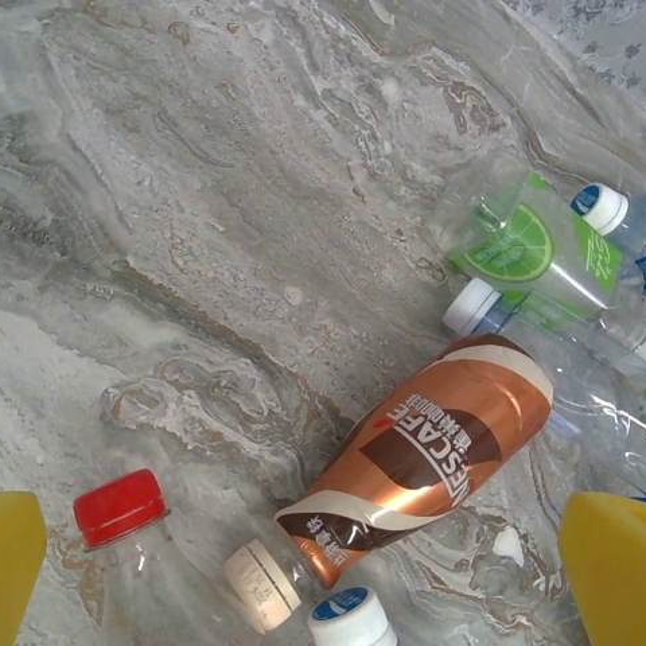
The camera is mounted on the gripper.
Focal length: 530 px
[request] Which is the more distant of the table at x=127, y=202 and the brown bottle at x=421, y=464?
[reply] The table.
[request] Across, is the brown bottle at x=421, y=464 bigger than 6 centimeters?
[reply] No.
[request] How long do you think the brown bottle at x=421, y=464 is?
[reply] 16.1 centimeters.
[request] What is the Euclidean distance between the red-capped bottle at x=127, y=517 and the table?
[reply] 15.1 centimeters.
